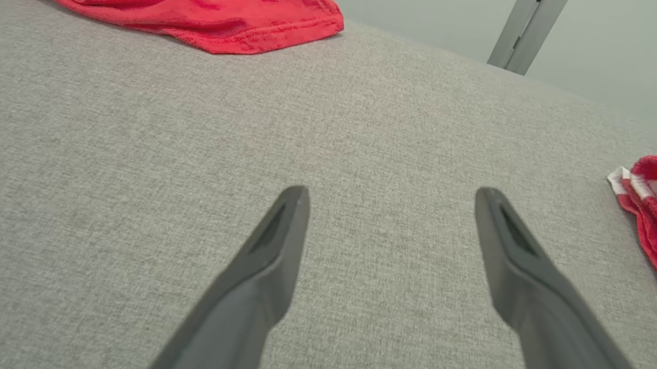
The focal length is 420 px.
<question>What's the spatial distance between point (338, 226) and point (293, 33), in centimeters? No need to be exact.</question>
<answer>19</answer>
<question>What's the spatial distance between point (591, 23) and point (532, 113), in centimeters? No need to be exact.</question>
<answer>44</answer>
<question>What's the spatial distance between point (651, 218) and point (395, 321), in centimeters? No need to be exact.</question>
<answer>19</answer>
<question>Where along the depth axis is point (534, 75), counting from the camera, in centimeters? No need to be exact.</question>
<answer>71</answer>
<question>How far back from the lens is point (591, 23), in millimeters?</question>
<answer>632</answer>
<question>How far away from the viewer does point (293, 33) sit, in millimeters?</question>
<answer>335</answer>
